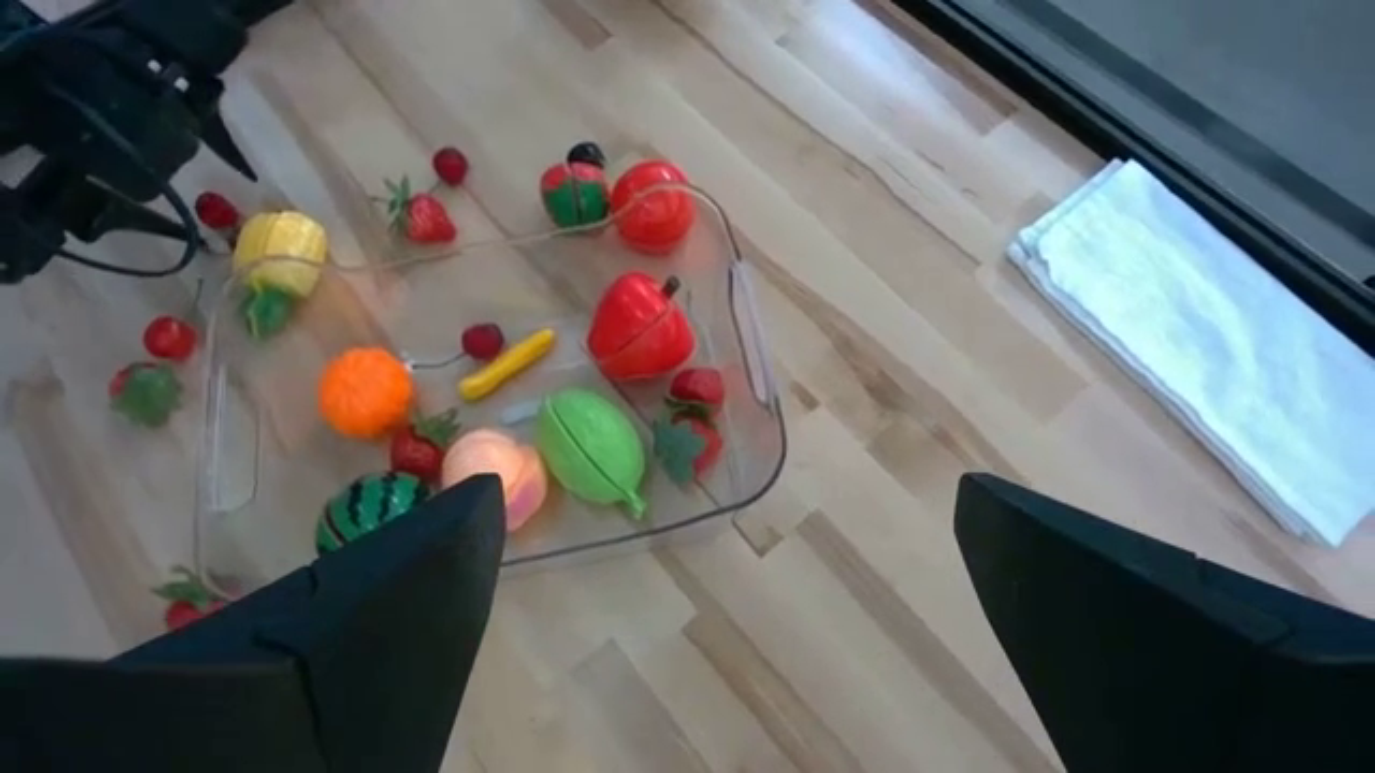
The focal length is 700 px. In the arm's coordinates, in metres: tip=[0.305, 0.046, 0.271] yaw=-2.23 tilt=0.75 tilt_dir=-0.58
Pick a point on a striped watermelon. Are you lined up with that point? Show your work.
Striped watermelon: at (379, 497)
Spot straight below the gripper: (742, 620)
Gap right in the picture ≈ -0.180 m
Gap up in the picture ≈ 0.056 m
Picture right, in the arm's axes = (cos(yaw), sin(yaw)) = (cos(-2.23), sin(-2.23)) = (-0.612, -0.790)
Picture up, in the arm's axes = (-sin(yaw), cos(yaw)) = (0.790, -0.612)
Move = gap right × picture right + gap up × picture up = -0.180 × (-0.612, -0.790) + 0.056 × (0.790, -0.612) = (0.154, 0.108) m
New position = tip + move = (0.305, 0.046) + (0.154, 0.108) = (0.459, 0.154) m
Distance to move = √(0.154² + 0.108²) = 0.188 m
Lined up (within 0.02 m)? 0.188 ≥ 0.02, so no
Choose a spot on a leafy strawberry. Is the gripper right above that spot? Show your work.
Leafy strawberry: at (690, 443)
Spot straight below the gripper: (742, 620)
Gap right in the picture ≈ -0.025 m
Gap up in the picture ≈ 0.088 m
Picture right, in the arm's axes = (cos(yaw), sin(yaw)) = (cos(-2.23), sin(-2.23)) = (-0.612, -0.790)
Picture up, in the arm's axes = (-sin(yaw), cos(yaw)) = (0.790, -0.612)
Move = gap right × picture right + gap up × picture up = -0.025 × (-0.612, -0.790) + 0.088 × (0.790, -0.612) = (0.085, -0.034) m
New position = tip + move = (0.305, 0.046) + (0.085, -0.034) = (0.390, 0.012) m
Distance to move = √(0.085² + (-0.034)²) = 0.092 m
Lined up (within 0.02 m)? 0.092 ≥ 0.02, so no
